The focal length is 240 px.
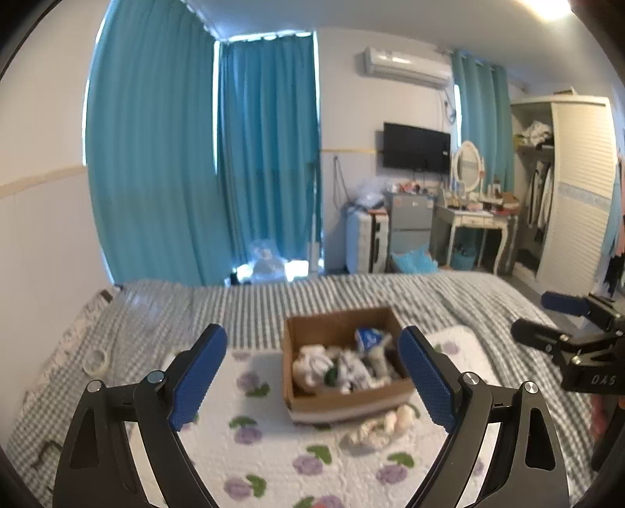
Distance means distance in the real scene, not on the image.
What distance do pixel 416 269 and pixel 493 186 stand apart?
5.105ft

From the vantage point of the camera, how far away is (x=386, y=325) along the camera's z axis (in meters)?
0.478

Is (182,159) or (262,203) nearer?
(182,159)

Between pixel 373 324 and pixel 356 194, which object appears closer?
pixel 373 324

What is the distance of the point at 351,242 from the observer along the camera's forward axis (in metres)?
2.079

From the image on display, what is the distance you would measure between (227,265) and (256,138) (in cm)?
122.8

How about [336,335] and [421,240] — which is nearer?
[336,335]

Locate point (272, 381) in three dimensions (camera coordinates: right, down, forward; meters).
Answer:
(-0.076, 0.236, 0.433)

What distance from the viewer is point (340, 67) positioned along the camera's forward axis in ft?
5.498

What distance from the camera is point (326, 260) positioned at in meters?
2.406

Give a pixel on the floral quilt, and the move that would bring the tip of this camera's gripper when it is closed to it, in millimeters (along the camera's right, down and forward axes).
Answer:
(274,449), offset (-60, 275, 177)

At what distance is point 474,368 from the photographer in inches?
16.10

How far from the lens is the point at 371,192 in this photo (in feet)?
6.227

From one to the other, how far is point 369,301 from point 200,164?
159.7 centimetres

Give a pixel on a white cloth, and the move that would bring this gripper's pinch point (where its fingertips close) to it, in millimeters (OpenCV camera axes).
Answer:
(381, 426), offset (113, 226, 177)

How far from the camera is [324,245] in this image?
234.7 cm

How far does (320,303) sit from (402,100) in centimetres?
217.2

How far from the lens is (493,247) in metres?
2.044

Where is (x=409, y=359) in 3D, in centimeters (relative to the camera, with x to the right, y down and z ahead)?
(4.5, 4.4, 9.7)
